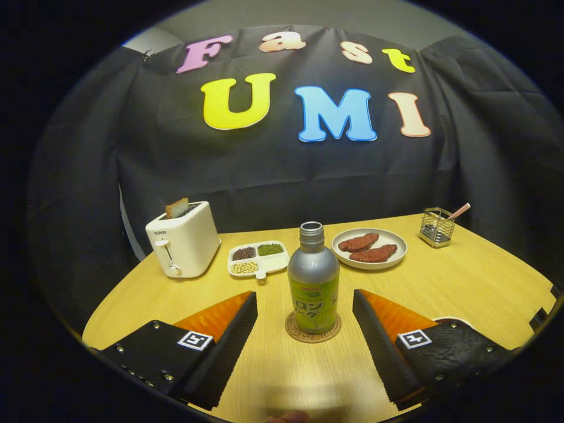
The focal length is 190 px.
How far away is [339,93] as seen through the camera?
2.200 ft

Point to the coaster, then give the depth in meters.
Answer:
(312, 338), 0.223 meters

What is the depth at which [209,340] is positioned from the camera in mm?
67

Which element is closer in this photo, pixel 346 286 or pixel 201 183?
pixel 346 286

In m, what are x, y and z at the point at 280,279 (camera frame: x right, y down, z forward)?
(-0.006, 0.170, 0.399)

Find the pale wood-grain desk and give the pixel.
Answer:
(471, 281)

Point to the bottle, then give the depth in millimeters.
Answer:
[312,281], 184 millimeters

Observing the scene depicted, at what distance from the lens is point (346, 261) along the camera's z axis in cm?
40.1

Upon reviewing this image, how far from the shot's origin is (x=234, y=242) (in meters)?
0.611

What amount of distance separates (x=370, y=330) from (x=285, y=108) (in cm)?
81.2

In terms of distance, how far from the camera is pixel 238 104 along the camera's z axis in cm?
65.6

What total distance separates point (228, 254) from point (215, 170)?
380 mm

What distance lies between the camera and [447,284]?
0.837ft

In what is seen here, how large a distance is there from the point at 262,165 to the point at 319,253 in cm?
59.4

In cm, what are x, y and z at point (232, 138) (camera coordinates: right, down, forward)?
(-19.7, -32.1, 68.5)

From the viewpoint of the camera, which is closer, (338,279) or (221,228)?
(338,279)

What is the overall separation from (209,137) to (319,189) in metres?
0.504

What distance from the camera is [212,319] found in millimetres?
95

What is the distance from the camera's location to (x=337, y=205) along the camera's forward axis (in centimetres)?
77.9

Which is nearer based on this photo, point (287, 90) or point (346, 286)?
point (346, 286)
